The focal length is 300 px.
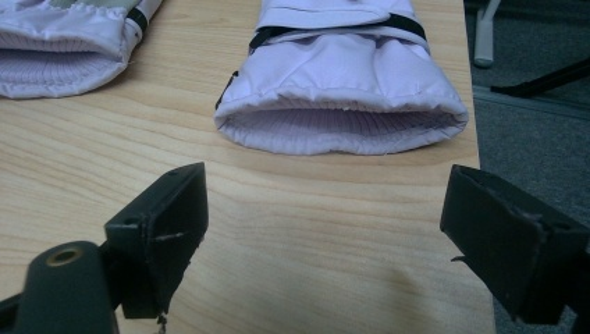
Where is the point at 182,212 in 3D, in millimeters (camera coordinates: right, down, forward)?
(-29, 12, 78)

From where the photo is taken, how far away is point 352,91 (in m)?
0.126

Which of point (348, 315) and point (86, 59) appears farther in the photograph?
point (86, 59)

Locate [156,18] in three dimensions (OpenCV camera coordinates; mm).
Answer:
(-118, -127, 257)

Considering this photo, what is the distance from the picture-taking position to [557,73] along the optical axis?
1.046 metres

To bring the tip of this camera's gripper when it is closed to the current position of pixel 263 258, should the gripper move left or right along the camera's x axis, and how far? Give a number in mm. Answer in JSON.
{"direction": "left", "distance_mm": 21}

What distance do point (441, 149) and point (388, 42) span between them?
6.1cm

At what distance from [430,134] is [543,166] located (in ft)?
3.436

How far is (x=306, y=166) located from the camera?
150 millimetres

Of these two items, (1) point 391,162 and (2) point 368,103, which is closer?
(2) point 368,103

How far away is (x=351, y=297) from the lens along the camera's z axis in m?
0.111

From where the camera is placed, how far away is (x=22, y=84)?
187 mm

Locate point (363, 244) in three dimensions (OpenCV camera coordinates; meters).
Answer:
(0.028, 0.032, 0.123)

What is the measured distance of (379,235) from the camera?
12.5 cm

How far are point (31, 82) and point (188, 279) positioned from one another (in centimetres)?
17.1

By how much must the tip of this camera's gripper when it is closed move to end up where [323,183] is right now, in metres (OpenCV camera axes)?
(0.005, 0.001, 0.031)

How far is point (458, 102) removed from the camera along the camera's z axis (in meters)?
0.131

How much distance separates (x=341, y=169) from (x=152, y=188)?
0.304 ft

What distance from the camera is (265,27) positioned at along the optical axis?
0.547 ft

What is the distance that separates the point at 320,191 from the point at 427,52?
9.3 centimetres

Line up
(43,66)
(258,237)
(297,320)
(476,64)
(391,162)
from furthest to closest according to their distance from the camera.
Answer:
1. (476,64)
2. (43,66)
3. (391,162)
4. (258,237)
5. (297,320)

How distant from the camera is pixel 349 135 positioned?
149 millimetres

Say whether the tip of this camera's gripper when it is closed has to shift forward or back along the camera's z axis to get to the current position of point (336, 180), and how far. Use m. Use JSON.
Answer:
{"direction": "forward", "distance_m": 0.032}

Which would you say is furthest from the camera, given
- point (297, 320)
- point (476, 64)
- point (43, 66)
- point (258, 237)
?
point (476, 64)

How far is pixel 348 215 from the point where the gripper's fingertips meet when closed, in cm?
2.9

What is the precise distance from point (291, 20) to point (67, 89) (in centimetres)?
14.6

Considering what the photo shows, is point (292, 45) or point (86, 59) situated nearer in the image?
point (292, 45)
